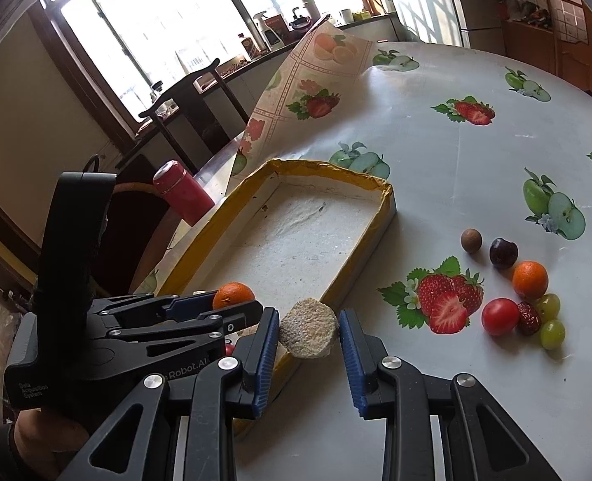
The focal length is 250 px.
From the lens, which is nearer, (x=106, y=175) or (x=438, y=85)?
(x=106, y=175)

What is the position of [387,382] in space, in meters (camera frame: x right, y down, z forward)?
(0.030, 0.046, 0.070)

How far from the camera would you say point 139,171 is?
1.11m

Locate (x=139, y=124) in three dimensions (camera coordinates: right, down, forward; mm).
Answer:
(-854, -635, 1076)

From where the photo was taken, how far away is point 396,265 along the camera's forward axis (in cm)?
22.8

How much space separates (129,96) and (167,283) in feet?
4.38

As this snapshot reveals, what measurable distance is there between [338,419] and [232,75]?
137.0 cm

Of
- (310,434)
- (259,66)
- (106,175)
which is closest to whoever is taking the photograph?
(106,175)

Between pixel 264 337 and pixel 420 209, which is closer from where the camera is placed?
pixel 264 337

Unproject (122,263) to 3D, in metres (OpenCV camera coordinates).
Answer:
(-1.056, 0.127, 1.275)

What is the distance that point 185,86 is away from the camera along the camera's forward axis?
96.0 centimetres

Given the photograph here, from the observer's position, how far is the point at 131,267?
1320 millimetres

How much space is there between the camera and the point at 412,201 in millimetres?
255

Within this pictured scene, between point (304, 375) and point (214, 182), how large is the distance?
50.7cm

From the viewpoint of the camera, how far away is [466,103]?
267 mm

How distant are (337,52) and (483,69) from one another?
283 mm

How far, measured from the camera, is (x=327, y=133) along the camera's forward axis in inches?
14.61

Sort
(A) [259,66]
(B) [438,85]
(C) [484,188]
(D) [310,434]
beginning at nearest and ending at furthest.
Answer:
(D) [310,434]
(C) [484,188]
(B) [438,85]
(A) [259,66]

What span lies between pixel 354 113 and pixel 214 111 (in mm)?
1023

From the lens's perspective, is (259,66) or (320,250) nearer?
(320,250)

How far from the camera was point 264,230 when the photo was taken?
33.1 centimetres

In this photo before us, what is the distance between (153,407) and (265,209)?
311mm

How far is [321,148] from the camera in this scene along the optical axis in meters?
0.36
